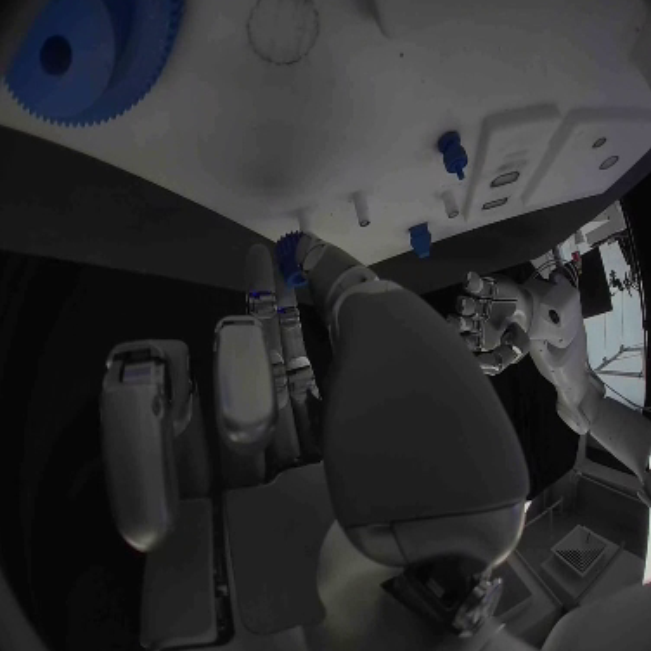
1. Does the gap between the lens and point (234,89) exceed 17 centimeters?
A) No
B) Yes
A
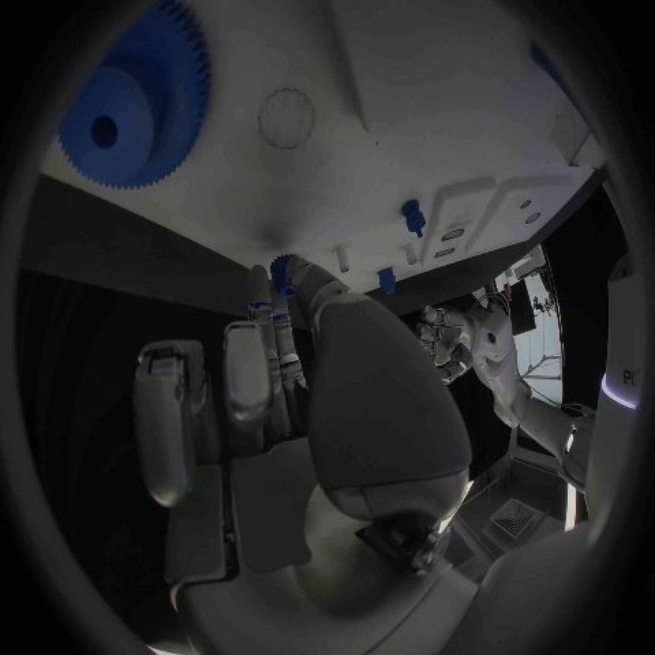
2. Does the gap between the lens and point (426,264) exceed 9 centimeters?
A) No
B) Yes
B
